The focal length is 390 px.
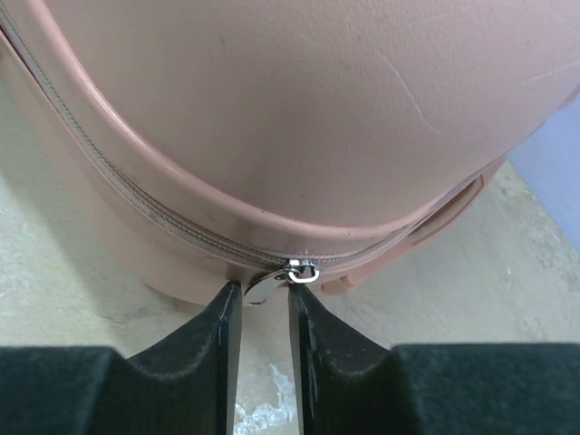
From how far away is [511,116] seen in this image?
9.7 cm

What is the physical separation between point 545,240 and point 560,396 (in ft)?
1.71

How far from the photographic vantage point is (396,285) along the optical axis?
32.6cm

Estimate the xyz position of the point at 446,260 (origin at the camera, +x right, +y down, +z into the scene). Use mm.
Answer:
(144, 40, 371)

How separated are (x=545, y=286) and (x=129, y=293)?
42.2 cm

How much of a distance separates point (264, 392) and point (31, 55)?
0.20 m

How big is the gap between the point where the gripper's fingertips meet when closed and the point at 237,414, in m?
0.11

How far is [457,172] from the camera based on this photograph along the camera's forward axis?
0.11 m

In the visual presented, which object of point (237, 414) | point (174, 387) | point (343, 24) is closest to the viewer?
point (174, 387)

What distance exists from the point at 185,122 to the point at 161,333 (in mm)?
164

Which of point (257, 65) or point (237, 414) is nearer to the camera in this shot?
point (257, 65)

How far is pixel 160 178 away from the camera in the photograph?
0.10 m

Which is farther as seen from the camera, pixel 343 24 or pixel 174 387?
pixel 343 24

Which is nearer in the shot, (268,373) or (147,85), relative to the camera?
(147,85)

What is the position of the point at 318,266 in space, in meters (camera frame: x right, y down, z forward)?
(0.009, 0.017, 0.132)

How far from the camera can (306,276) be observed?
0.13 m

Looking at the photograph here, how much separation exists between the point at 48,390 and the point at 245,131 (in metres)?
0.07

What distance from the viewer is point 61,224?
221 mm

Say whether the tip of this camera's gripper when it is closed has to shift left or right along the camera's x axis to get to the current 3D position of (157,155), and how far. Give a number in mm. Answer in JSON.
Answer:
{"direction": "left", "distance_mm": 24}

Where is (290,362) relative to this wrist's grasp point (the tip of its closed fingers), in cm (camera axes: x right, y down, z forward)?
(1.0, 5.5, 10.4)

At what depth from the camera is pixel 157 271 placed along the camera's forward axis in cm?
15.6

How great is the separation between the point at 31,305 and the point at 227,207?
0.15 meters

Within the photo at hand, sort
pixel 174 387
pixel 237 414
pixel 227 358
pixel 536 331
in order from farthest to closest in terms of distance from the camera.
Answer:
pixel 536 331
pixel 237 414
pixel 227 358
pixel 174 387

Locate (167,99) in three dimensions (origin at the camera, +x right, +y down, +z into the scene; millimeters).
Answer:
(-28, -27, 88)

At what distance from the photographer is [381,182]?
103 mm

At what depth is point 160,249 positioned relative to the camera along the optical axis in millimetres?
139

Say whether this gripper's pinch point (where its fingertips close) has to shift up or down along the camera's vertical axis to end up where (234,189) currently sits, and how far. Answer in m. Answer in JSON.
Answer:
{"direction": "up", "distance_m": 0.044}
